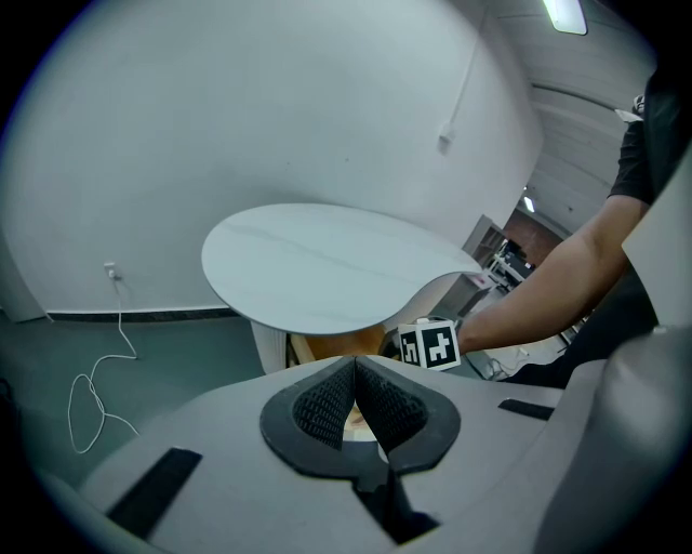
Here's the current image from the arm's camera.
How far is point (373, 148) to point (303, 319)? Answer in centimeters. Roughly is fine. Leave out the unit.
80

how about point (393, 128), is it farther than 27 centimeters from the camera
yes

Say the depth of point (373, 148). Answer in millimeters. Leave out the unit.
646

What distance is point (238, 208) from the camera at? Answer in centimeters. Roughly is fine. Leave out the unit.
60

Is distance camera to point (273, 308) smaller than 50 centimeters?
yes

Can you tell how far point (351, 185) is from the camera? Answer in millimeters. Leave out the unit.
737

